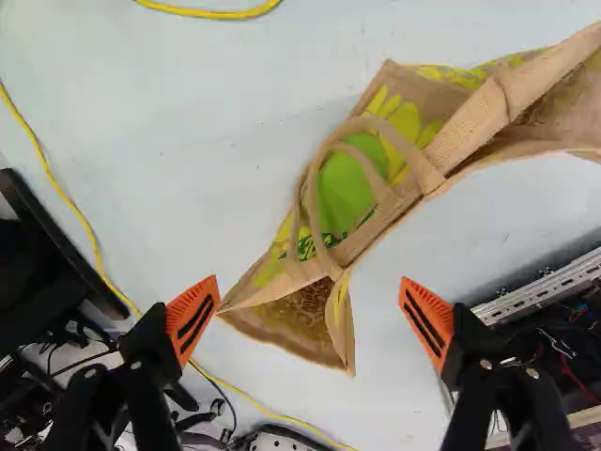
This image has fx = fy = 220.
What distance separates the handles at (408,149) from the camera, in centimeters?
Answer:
Around 21.4 centimeters.
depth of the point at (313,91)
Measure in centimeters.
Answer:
Estimated at 42.0 centimeters.
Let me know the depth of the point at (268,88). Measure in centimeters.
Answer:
42.5 centimeters.
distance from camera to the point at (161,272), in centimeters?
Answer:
Looks like 71.6 centimeters.
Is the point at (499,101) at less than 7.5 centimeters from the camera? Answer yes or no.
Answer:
No.
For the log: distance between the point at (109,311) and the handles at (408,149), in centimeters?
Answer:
Straight line: 109.6 centimeters.
